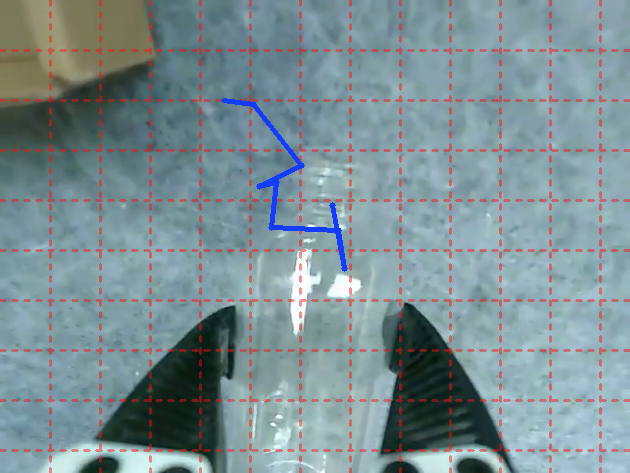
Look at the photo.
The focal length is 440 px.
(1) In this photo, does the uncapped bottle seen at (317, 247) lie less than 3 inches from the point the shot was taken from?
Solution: nope
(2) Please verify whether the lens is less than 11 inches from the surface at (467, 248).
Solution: yep
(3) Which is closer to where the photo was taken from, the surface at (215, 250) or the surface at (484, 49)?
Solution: surface at (484, 49)
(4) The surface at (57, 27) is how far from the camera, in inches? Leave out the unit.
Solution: 2.9
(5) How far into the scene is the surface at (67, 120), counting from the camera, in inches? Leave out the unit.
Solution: 4.9
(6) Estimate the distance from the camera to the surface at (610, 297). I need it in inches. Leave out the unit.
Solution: 5.6
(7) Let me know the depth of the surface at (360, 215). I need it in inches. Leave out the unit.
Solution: 4.9
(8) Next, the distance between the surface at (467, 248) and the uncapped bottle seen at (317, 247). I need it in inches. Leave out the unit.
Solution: 1.8
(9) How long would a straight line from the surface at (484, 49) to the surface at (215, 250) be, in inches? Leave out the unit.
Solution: 3.7
